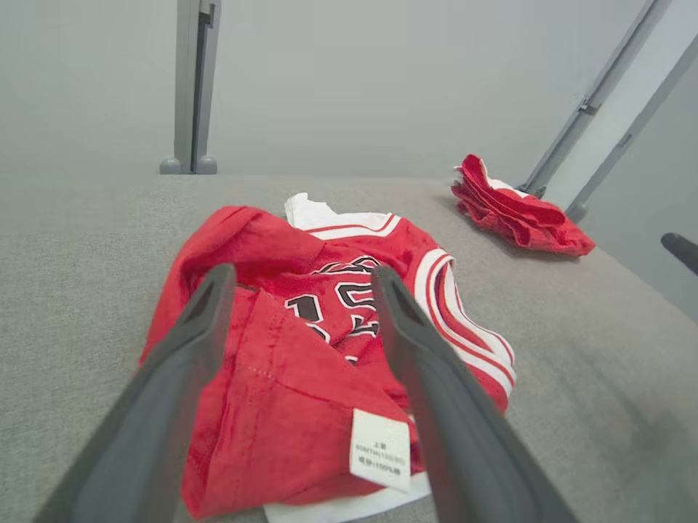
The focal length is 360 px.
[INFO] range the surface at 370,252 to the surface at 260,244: 11 centimetres.
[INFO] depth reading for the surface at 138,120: 59 centimetres.
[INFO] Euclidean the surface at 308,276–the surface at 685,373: 42 centimetres.
